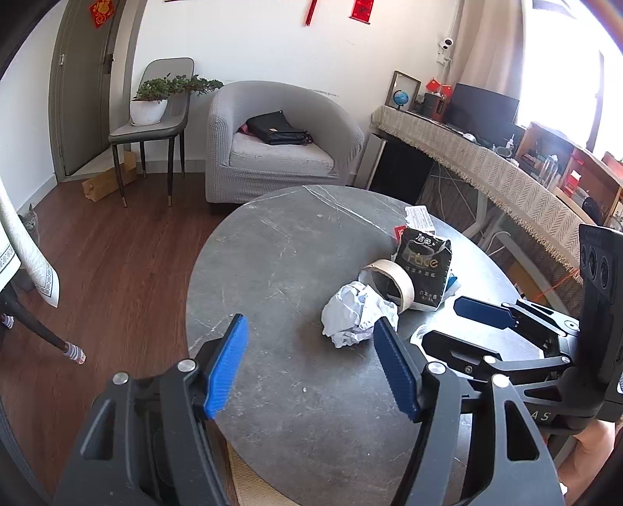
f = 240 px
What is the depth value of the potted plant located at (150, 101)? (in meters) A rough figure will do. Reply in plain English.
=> The potted plant located at (150, 101) appears at a camera distance of 0.80 m.
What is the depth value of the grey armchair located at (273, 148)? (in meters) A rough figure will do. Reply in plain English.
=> The grey armchair located at (273, 148) appears at a camera distance of 1.01 m.
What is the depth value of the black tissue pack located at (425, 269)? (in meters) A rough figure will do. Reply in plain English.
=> The black tissue pack located at (425, 269) appears at a camera distance of 0.21 m.
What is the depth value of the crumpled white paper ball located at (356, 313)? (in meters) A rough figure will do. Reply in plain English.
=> The crumpled white paper ball located at (356, 313) appears at a camera distance of 0.17 m.
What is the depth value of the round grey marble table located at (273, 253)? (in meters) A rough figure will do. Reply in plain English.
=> The round grey marble table located at (273, 253) appears at a camera distance of 0.25 m.
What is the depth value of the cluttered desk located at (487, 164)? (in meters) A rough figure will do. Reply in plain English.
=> The cluttered desk located at (487, 164) appears at a camera distance of 0.74 m.
